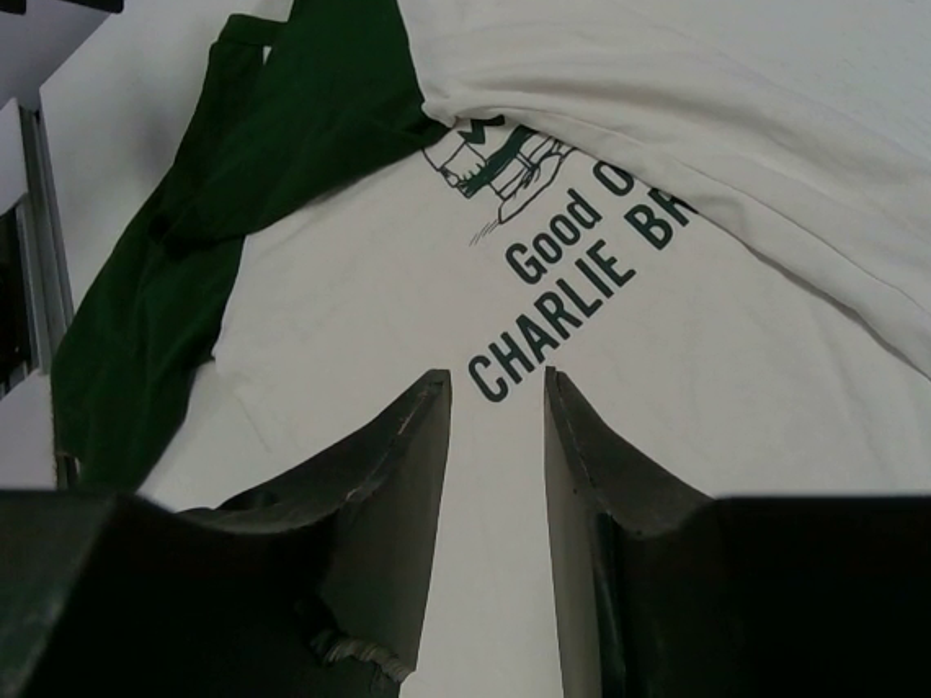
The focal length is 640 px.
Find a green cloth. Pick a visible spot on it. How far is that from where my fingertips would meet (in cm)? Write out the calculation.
Where the fingertips would meet: at (496, 386), depth ≈ 14.9 cm
Green cloth: at (288, 126), depth ≈ 49.4 cm
Ahead = object depth - fingertip depth = 49.4 - 14.9 = 34.5 cm
Right of the fingertips ≈ -17.6 cm
Down from the fingertips ≈ -16.3 cm
Total distance = √(ahead² + right² + down²) = √(34.5² + (-17.6)² + (-16.3)²) = 42.0 cm
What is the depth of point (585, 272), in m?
0.344
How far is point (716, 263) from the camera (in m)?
0.314
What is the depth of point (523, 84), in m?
0.409
